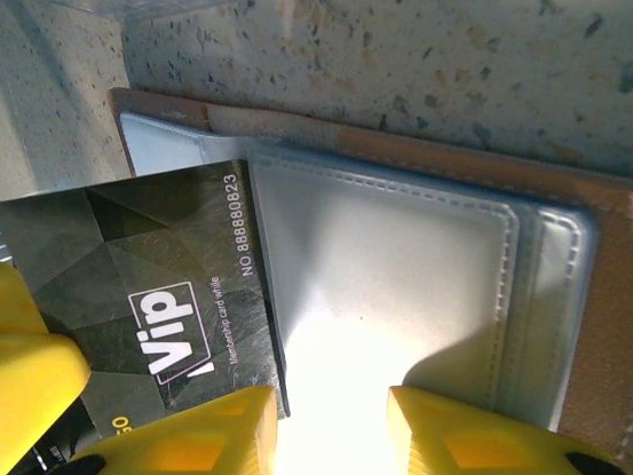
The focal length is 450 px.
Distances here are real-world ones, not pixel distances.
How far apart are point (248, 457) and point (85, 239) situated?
0.057 meters

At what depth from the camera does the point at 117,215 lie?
92 mm

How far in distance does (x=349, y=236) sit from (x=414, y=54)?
0.032m

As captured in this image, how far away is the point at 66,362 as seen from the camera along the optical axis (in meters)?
0.101

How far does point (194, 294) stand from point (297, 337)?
1.05 inches

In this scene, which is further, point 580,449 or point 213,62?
point 213,62

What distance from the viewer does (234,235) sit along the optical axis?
101 mm

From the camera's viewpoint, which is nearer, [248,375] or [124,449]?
[124,449]

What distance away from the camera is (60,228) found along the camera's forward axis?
0.298 feet

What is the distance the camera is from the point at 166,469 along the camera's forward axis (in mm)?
63

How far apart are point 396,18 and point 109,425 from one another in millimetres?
113

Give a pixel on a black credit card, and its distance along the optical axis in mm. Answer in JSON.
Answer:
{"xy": [152, 294], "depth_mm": 102}

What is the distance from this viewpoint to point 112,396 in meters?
0.110

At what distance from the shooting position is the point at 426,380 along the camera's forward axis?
83 mm

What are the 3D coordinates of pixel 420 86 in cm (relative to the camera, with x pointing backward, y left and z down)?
(-7.0, -1.6, -2.4)

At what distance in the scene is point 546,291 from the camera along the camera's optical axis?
60mm

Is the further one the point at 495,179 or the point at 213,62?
the point at 213,62

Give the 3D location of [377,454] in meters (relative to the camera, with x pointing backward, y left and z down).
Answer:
(-0.110, -0.015, 0.054)
